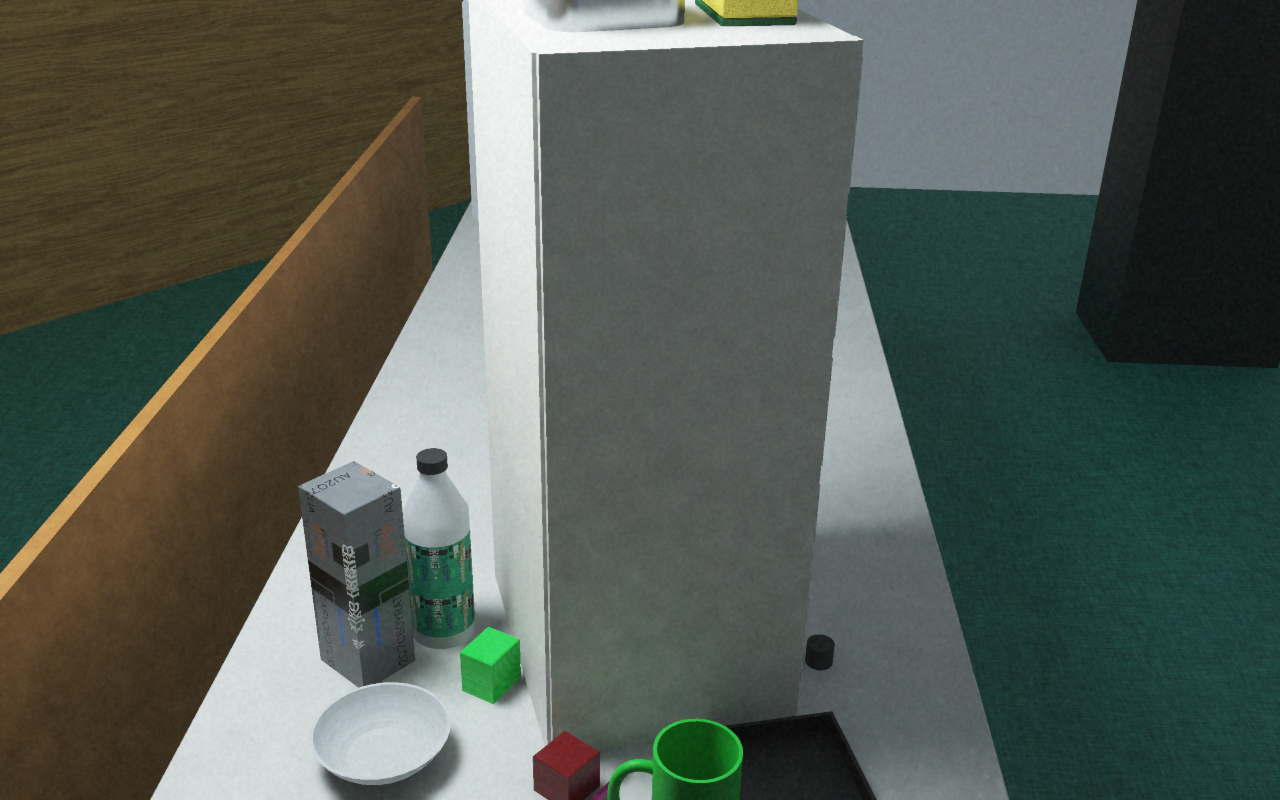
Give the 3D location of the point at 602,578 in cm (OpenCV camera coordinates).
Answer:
(-3.2, 15.3, 106.3)

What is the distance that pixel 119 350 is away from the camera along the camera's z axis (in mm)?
3997

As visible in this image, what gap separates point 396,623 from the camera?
4.015 feet

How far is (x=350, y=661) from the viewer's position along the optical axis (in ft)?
3.99

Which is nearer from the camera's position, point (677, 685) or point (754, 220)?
point (754, 220)

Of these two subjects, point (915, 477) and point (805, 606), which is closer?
point (805, 606)

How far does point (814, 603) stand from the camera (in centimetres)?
136.0

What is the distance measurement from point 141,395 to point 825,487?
9.079 feet

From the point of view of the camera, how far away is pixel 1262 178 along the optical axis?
12.263 feet

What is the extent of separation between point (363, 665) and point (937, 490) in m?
2.37

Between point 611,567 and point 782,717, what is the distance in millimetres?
269

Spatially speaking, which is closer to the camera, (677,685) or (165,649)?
(677,685)

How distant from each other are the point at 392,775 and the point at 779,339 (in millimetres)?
504

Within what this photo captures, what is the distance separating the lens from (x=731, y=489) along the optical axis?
1057 mm

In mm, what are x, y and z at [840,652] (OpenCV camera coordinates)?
(208, 262, 1287)

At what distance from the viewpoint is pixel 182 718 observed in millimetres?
1533

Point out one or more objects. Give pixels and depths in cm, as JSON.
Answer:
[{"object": "cube", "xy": [566, 769], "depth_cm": 107.6}, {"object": "cylinder", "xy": [819, 652], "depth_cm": 125.1}]

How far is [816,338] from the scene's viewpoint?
3.313ft
